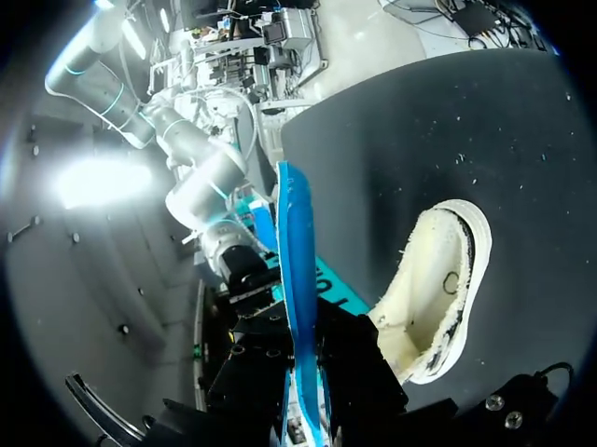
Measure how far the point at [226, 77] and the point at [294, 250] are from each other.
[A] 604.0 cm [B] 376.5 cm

B

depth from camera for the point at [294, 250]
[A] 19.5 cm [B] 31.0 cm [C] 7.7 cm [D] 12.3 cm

C

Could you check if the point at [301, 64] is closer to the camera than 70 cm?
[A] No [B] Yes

A

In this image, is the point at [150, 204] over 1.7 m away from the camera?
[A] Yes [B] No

A

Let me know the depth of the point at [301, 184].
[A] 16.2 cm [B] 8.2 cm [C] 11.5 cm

B

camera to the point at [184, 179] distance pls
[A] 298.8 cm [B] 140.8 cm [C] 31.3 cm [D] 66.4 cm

C

